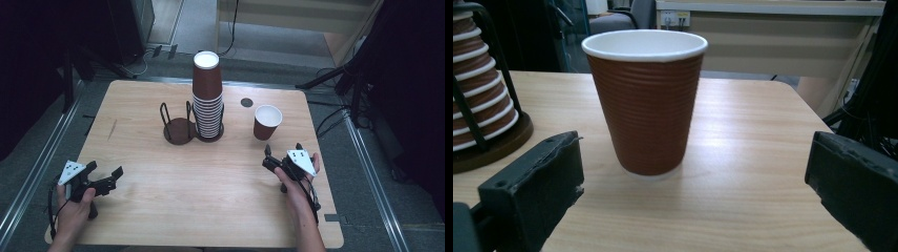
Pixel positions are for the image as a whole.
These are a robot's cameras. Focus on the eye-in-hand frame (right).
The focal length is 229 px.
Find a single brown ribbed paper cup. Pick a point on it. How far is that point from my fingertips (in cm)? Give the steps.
Where the fingertips would meet: pixel (693, 139), depth: about 11.2 cm
Single brown ribbed paper cup: pixel (645, 99), depth: about 14.4 cm
Forward = object depth - fingertip depth = 14.4 - 11.2 = 3.2 cm
Right of the fingertips: about -2.7 cm
Down from the fingertips: about -2.3 cm
Total distance = sqrt(forward^2 + right^2 + down^2) = sqrt(3.2^2 + (-2.7)^2 + (-2.3)^2) = 4.8 cm
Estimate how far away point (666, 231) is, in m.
0.156
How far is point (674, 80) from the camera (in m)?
0.142
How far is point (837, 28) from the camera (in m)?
1.297
